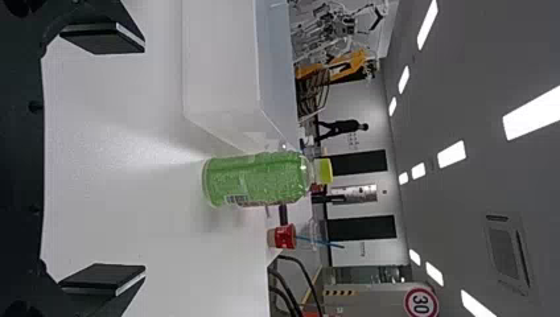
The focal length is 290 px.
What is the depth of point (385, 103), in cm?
739.4
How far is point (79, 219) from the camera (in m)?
0.213
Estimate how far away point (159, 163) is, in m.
0.305
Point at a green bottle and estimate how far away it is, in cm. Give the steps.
Pixel: (254, 177)
Edges: (265, 152), (269, 203)
Size in the image = √((269 − 265)² + (203 − 152)²) = 51 px
Physical size ≈ 6.7 cm
Depth = focal length × physical size / size in the image = 290 × 6.7 / 51 = 38.1 cm
